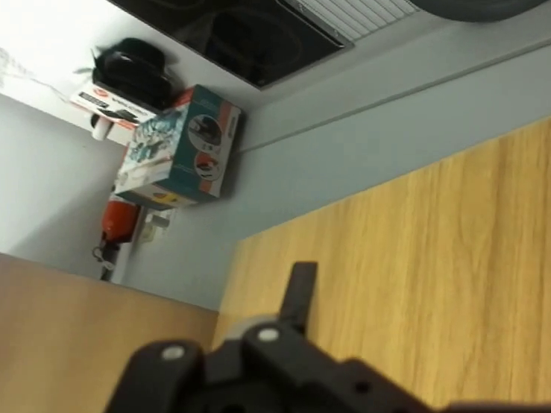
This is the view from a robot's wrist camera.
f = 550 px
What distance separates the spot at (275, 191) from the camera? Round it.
Around 122 centimetres
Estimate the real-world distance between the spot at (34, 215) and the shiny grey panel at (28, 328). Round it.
Around 149 centimetres
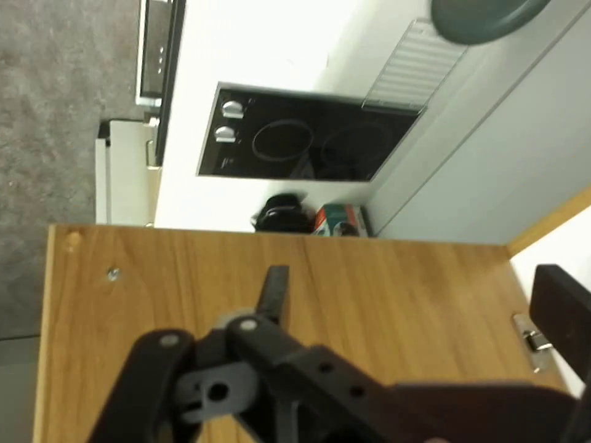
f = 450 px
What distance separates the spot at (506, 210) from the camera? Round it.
Around 95 centimetres
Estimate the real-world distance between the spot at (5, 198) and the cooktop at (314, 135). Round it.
Around 236 centimetres
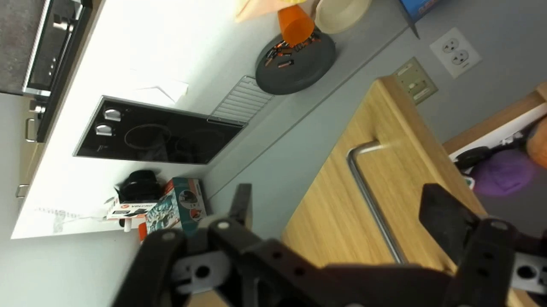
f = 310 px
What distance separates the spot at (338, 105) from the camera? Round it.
Around 98 centimetres
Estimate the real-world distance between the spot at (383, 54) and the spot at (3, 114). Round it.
Around 208 centimetres
